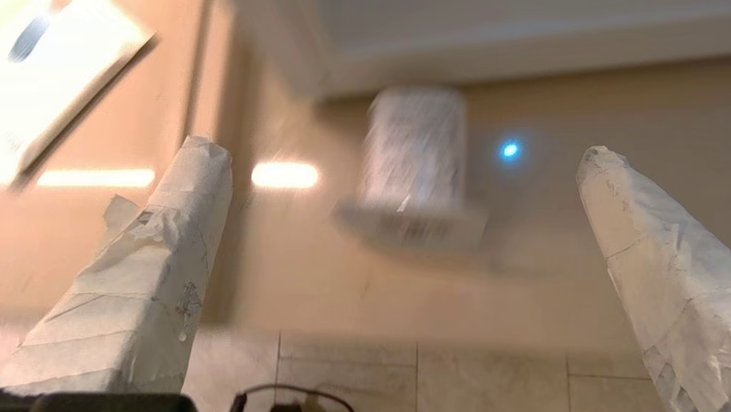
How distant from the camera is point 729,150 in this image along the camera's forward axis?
0.22 metres

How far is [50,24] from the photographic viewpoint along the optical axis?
0.30 metres

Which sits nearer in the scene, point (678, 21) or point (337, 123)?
point (678, 21)

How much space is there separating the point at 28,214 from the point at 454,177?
0.25 metres

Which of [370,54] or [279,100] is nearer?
[370,54]

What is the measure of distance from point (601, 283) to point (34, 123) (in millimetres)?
323

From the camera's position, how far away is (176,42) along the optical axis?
0.28 meters

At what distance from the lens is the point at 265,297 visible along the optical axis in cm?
24.1

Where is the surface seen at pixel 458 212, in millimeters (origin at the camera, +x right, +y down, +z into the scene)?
(38, 3, 195)

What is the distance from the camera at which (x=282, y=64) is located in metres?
0.21

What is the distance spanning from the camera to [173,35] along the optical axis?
0.28m

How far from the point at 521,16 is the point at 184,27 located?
7.84 inches

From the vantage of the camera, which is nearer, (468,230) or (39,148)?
(468,230)

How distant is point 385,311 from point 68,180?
20.0 centimetres

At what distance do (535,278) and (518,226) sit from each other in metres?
0.03

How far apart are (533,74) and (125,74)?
0.23m

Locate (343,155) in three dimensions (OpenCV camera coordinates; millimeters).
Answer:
(-12, -27, 251)

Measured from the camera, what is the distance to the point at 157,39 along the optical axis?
0.29 metres

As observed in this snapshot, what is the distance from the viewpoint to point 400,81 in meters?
0.22

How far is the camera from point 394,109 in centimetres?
20.7

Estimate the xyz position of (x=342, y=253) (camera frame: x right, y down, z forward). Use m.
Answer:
(-0.012, 0.024, 0.240)
